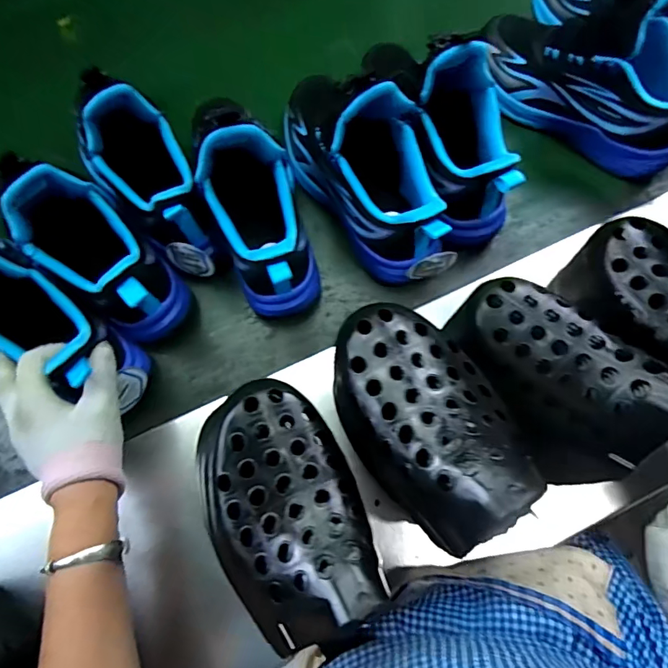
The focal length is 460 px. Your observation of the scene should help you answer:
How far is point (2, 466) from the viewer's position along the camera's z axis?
444mm

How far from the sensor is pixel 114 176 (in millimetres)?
417

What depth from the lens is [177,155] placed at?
427 millimetres

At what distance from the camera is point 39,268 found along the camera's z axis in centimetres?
37.8

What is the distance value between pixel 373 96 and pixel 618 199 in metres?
0.32

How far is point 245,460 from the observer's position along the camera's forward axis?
0.27 m

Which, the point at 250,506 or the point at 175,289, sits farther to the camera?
the point at 175,289

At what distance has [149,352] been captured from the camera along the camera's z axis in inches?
18.01

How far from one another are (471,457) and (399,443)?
3.9cm

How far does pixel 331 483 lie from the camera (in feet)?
0.86

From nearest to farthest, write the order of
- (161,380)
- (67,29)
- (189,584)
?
(189,584), (161,380), (67,29)

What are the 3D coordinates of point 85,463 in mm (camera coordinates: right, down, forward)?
(-178, 93, 331)

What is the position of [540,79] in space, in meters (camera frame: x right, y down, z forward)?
(0.220, -0.272, 0.494)

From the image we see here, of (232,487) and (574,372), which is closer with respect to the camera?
(232,487)

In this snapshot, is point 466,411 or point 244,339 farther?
point 244,339

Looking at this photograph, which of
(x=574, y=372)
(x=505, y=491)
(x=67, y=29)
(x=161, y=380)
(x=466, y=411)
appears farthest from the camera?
(x=67, y=29)

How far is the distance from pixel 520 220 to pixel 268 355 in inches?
12.15

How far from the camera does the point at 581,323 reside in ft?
1.04

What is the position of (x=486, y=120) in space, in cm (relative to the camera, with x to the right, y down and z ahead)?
(14.0, -19.7, 42.5)

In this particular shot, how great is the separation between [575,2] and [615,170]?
0.614 ft

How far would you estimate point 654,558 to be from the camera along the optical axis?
463mm

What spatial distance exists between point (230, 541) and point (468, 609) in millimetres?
188

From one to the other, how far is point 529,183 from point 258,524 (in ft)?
1.53
